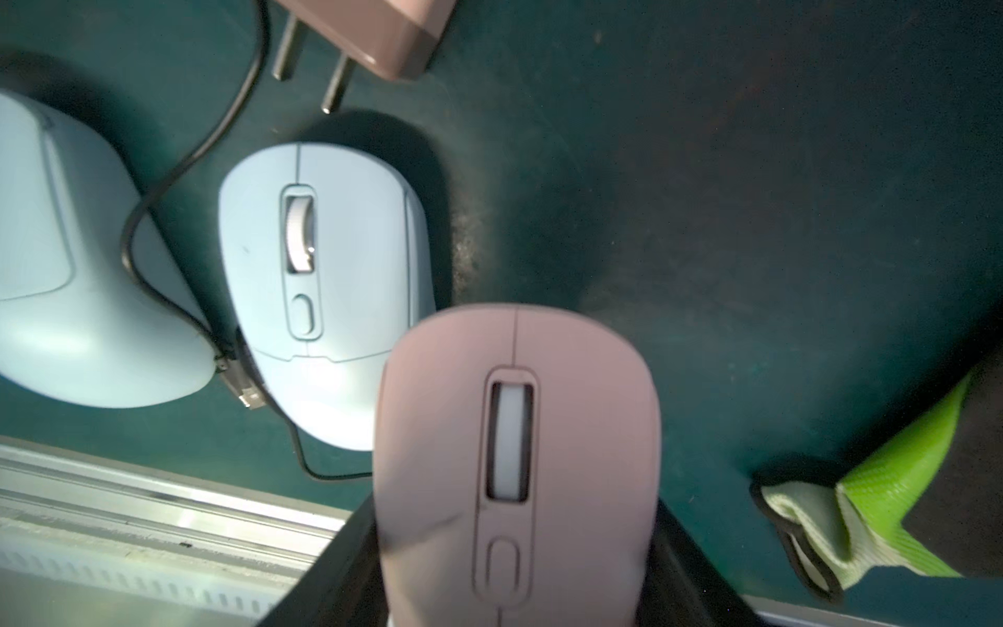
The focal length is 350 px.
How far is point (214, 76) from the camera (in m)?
0.105
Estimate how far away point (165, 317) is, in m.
0.122
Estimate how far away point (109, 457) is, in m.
0.185
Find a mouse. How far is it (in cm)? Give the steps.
Pixel: (517, 453)
Opposite edges: (373, 465), (659, 465)
Span in the image = 659 - 373 = 286 px
True span ≈ 5.7 cm
Depth = focal length × true span / span in the image = 350 × 5.7 / 286 = 7.0 cm
